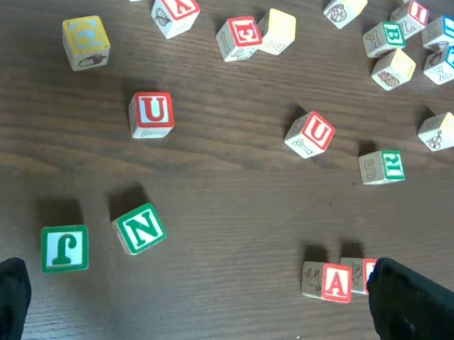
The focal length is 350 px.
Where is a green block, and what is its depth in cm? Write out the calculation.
Position in the image: (139, 228)
Opposite edges: (120, 239), (159, 220)
Apparent size = √((159 - 120)² + (239 - 220)²) = 43 px
Actual size ≈ 3.1 cm
Depth = focal length · actual size / apparent size = 350 · 3.1 / 43 = 25.2 cm
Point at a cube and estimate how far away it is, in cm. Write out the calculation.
Position in the image: (151, 109)
Opposite edges: (129, 115), (173, 115)
Apparent size = 173 - 129 = 44 px
Actual size ≈ 3.6 cm
Depth = focal length · actual size / apparent size = 350 · 3.6 / 44 = 28.6 cm
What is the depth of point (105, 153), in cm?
29.1
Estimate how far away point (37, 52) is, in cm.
29.2
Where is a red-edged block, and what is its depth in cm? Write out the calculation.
Position in the image: (336, 289)
Opposite edges: (336, 301), (338, 264)
Apparent size = √((338 - 336)² + (301 - 264)²) = 37 px
Actual size ≈ 3.1 cm
Depth = focal length · actual size / apparent size = 350 · 3.1 / 37 = 29.3 cm
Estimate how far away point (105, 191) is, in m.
0.28
